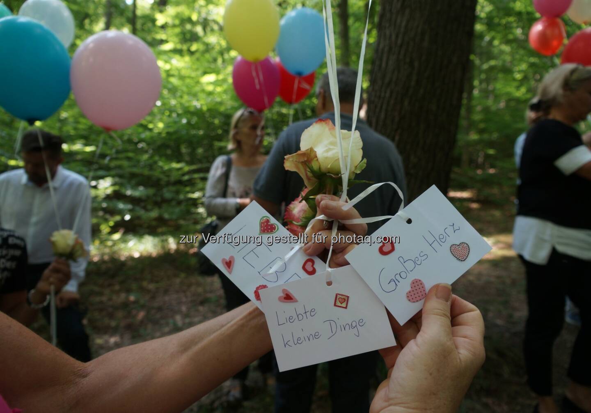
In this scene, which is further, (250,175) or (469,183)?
(469,183)

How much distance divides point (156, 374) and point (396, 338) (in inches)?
23.1

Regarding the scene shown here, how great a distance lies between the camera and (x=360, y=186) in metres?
1.52

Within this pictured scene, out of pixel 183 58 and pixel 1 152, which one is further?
pixel 183 58

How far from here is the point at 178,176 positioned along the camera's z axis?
4.69 meters

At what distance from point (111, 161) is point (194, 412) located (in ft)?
11.1

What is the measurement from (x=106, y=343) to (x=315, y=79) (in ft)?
13.6

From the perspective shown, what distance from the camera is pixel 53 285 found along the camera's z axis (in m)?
2.05

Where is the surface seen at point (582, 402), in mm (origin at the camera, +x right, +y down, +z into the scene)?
(1726, 1178, 2051)

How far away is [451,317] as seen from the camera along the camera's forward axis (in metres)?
0.75

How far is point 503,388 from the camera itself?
2.45 m

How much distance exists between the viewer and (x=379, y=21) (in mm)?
2242

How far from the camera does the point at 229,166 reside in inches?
103

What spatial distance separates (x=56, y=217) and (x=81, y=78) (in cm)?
103

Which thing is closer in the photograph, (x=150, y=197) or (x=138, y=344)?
(x=138, y=344)

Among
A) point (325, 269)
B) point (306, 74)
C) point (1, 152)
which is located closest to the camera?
point (325, 269)

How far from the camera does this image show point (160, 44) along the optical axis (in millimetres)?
8922

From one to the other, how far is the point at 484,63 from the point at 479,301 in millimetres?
8287

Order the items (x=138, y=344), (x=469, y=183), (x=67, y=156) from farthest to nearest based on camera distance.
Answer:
(x=469, y=183)
(x=67, y=156)
(x=138, y=344)

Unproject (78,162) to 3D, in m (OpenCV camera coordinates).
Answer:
(-2.73, -0.55, 4.29)

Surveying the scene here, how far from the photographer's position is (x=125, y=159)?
4699mm

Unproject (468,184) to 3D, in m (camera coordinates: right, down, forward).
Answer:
(4.30, -0.56, 8.48)

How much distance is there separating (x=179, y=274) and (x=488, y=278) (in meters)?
4.25
